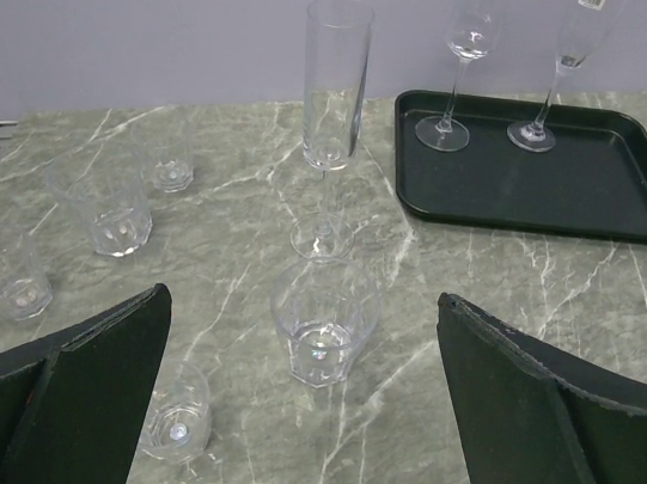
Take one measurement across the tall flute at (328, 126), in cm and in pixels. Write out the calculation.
True span ~ 4.6 cm
Edge pixels: (303, 125), (358, 129)
Apparent span = sqrt((358 - 303)**2 + (129 - 125)**2) = 55 px
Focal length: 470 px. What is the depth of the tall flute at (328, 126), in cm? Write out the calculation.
Depth = focal length * true span / apparent span = 470 * 4.6 / 55 = 39.3 cm
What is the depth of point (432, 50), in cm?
64.2
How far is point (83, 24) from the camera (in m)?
0.55
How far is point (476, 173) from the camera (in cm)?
58.8
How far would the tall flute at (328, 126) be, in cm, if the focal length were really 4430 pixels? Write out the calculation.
Depth = focal length * true span / apparent span = 4430 * 4.6 / 55 = 370.5 cm
